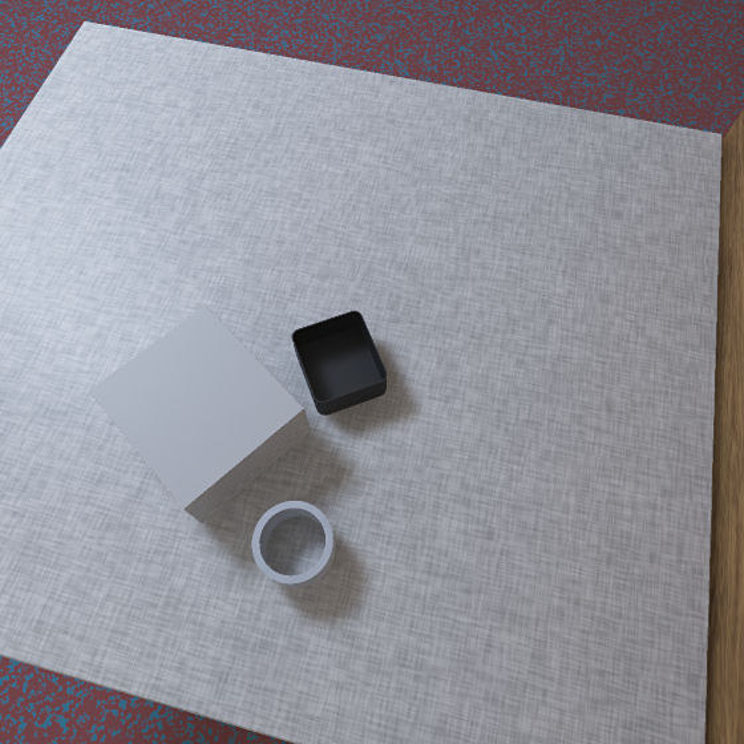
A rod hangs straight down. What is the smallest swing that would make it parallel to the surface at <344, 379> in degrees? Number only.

90

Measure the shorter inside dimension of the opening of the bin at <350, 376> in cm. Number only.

10

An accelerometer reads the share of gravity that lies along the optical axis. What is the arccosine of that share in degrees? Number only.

24

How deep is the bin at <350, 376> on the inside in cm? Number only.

5

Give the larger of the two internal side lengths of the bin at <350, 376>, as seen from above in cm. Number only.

11

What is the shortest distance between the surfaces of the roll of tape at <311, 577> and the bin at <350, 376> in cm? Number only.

13

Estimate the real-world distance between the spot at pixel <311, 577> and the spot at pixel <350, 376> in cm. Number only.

27

